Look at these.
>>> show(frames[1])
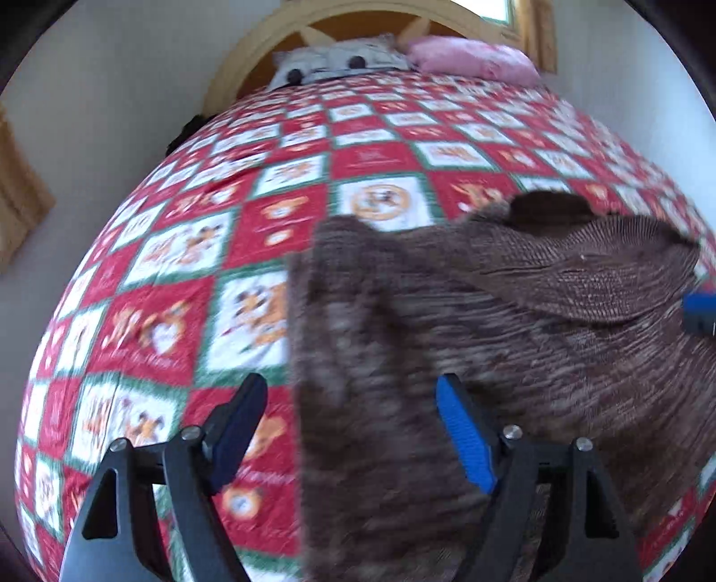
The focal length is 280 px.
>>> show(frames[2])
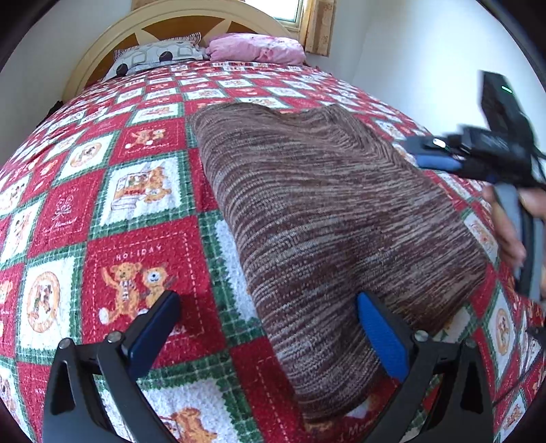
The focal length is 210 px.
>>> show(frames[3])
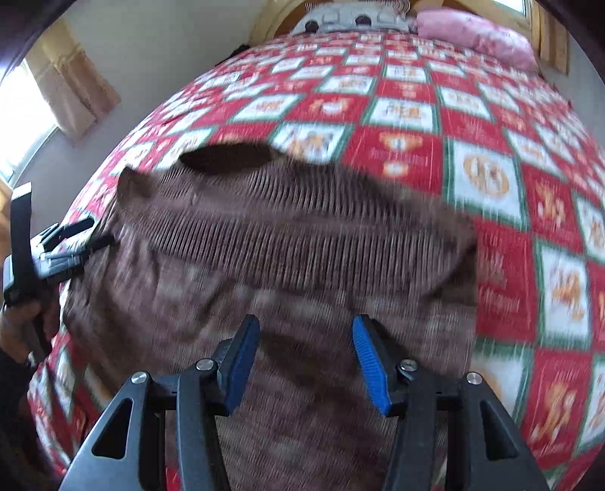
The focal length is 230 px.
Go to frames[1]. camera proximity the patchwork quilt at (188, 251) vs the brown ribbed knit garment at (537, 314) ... the brown ribbed knit garment
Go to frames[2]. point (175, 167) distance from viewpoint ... 173 mm
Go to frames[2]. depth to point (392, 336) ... 67 mm
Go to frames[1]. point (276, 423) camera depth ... 125 mm
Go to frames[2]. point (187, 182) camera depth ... 163 mm
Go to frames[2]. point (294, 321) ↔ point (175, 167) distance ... 163 mm
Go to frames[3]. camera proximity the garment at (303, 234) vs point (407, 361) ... point (407, 361)
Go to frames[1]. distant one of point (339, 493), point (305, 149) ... point (305, 149)
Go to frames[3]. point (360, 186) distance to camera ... 148 mm
